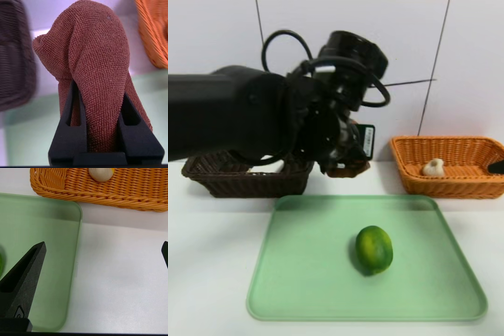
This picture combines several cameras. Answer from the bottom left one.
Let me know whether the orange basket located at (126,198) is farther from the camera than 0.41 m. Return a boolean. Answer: False
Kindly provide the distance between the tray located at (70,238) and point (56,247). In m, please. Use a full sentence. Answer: Measured point to point, the tray located at (70,238) and point (56,247) are 0.035 m apart.
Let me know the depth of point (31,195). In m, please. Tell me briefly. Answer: The camera sees point (31,195) at a depth of 0.346 m.
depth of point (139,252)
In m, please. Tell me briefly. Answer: From the lens, point (139,252) is about 0.306 m away.
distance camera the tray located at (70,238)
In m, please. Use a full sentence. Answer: By my estimate, the tray located at (70,238) is 0.321 m from the camera.
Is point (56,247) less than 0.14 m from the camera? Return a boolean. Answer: False
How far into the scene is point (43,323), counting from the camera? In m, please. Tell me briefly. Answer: Measured from the camera, point (43,323) is 0.296 m away.
